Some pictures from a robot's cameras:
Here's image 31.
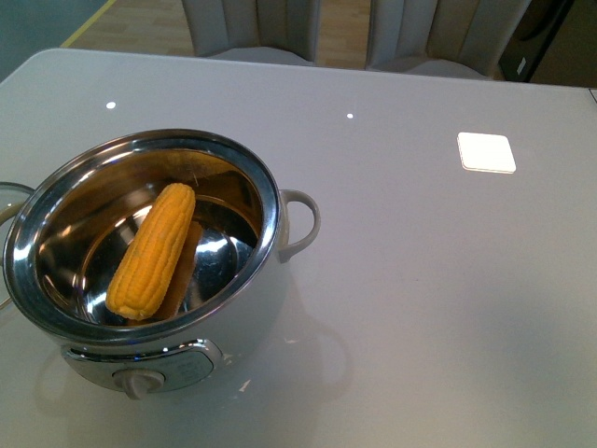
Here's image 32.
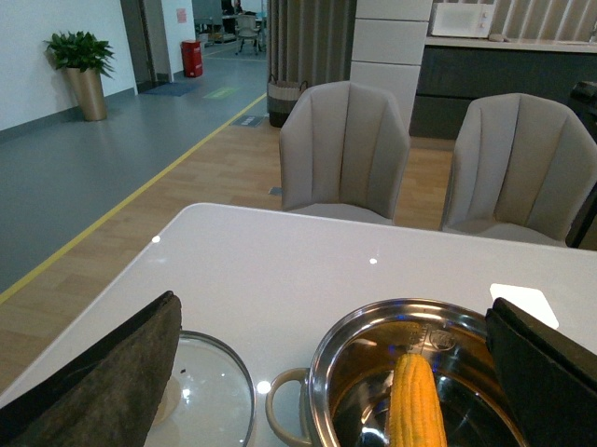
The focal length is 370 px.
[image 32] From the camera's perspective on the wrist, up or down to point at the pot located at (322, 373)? down
